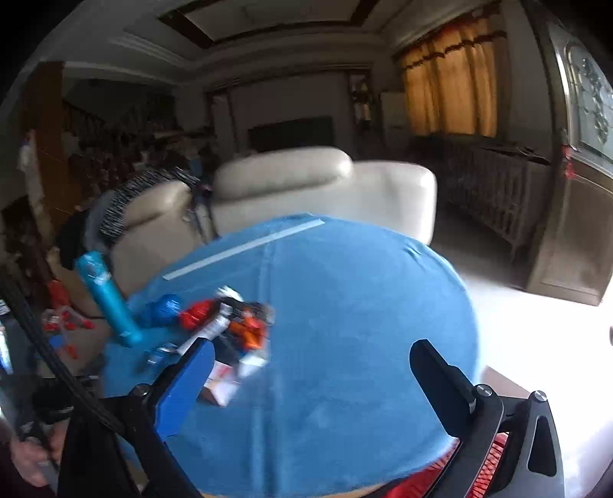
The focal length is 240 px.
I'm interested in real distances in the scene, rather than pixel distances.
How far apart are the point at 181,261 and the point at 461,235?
7.515ft

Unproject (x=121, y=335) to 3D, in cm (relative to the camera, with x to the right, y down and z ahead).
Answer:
(-38.2, 13.2, 34.9)

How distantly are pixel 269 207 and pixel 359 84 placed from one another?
4.666 meters

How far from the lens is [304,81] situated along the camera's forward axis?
3.587m

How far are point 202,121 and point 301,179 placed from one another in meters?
4.610

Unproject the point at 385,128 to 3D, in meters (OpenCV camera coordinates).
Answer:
(1.475, -2.765, 3.840)

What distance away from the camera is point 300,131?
4119 mm

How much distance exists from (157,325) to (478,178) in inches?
95.28

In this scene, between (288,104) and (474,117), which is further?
(288,104)

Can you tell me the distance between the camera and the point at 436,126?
2.732 metres

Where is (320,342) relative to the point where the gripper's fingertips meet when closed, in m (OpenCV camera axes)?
(0.014, 0.077, 0.229)

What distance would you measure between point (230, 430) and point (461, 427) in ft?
0.919

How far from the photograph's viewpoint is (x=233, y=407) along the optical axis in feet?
0.871

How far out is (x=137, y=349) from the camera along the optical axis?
1.178 ft

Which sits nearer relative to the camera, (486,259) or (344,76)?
(486,259)

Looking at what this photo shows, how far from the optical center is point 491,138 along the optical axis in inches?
70.74

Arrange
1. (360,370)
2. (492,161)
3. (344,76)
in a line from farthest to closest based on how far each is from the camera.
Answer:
1. (344,76)
2. (492,161)
3. (360,370)

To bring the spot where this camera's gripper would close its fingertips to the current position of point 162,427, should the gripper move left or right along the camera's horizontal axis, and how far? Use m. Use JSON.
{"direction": "left", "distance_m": 0.050}

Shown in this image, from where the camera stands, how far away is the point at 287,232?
76.5 cm

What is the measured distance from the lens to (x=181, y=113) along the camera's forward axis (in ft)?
11.809

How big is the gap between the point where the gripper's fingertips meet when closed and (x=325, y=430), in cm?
18.5

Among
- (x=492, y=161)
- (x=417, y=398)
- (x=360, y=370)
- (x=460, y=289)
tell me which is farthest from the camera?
(x=492, y=161)

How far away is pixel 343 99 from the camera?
383.1cm

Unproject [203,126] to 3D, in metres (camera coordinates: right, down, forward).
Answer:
(-2.197, -2.952, 3.834)

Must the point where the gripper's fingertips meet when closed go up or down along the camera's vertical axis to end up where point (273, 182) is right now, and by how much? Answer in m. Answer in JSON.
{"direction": "up", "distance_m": 0.345}

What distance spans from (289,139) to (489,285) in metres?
4.286

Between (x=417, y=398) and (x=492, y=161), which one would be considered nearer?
(x=417, y=398)
